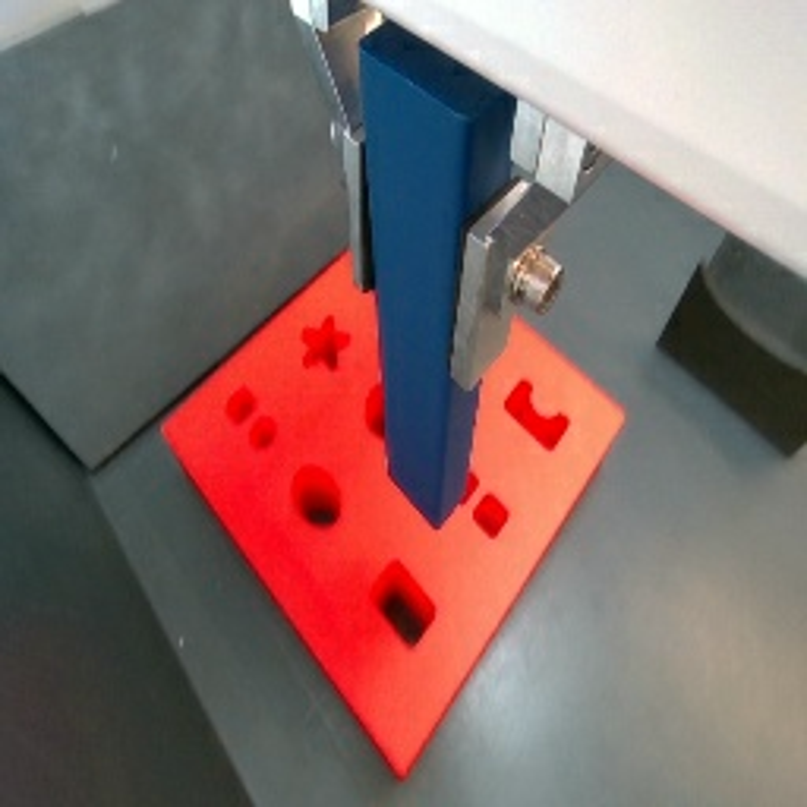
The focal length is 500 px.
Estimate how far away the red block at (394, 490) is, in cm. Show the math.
Physical size ≈ 22.8 cm
Endpoints: (238, 353), (516, 596)
Size in pixels = √((516 - 238)² + (596 - 353)²) = 369 px
Depth = focal length · physical size / size in pixels = 500 · 22.8 / 369 = 30.9 cm
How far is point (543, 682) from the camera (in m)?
0.315
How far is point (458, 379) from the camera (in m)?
0.147
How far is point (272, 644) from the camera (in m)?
0.326
